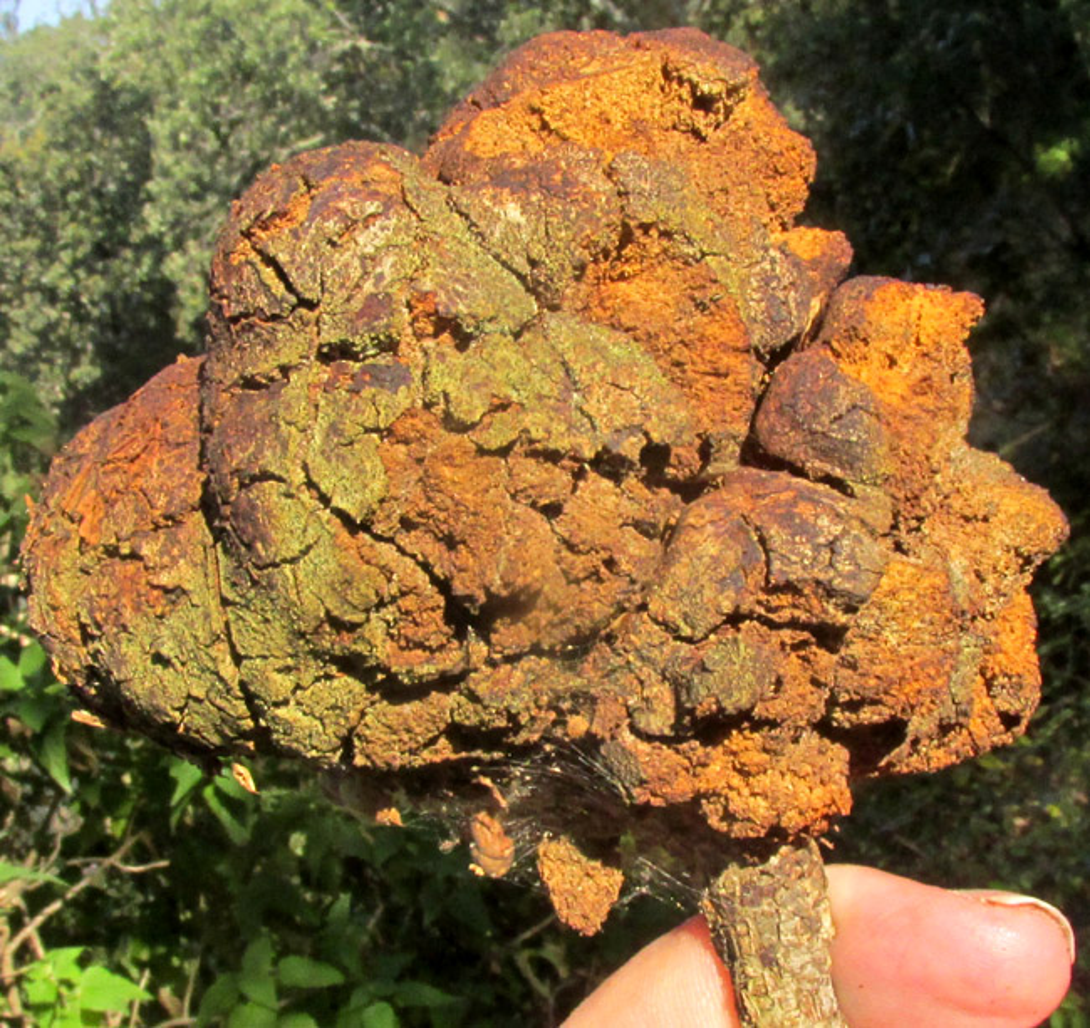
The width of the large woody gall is 0.12 meters.
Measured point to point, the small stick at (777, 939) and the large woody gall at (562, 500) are 0.07 meters apart.
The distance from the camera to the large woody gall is 0.19 meters.
